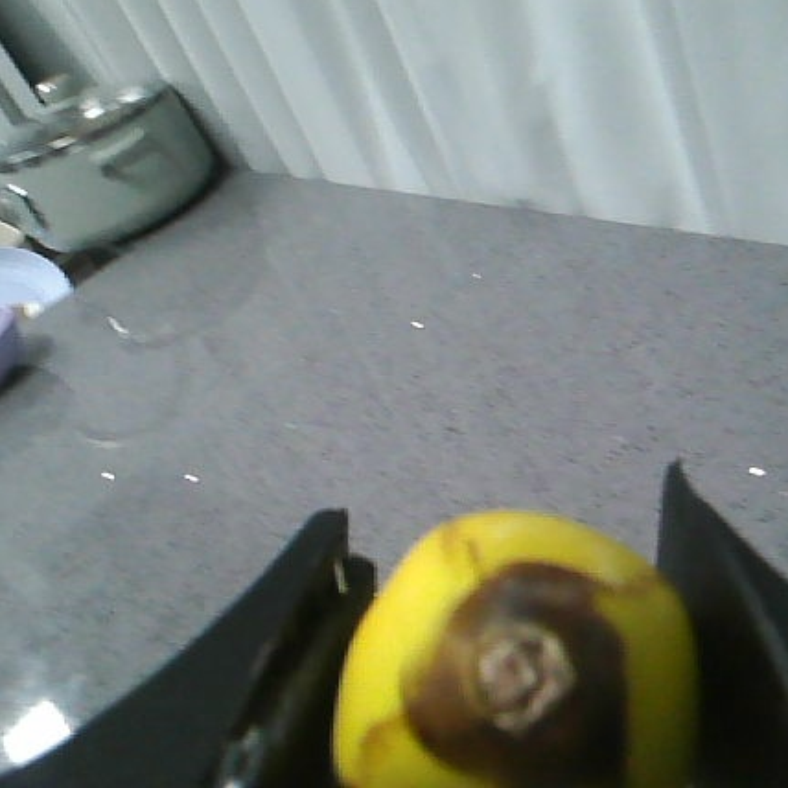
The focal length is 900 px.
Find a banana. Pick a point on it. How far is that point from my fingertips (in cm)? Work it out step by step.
Where the fingertips would meet: at (516, 573), depth ≈ 11.7 cm
Banana: at (521, 658), depth ≈ 7.4 cm
Ahead = object depth - fingertip depth = 7.4 - 11.7 = -4.3 cm
Right of the fingertips ≈ -0.1 cm
Down from the fingertips ≈ -0.5 cm
Distance = sqrt(ahead^2 + right^2 + down^2) = sqrt((-4.3)^2 + (-0.1)^2 + (-0.5)^2) = 4.3 cm
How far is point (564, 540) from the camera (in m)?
0.09
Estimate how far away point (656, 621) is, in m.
0.09
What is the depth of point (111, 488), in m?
0.69
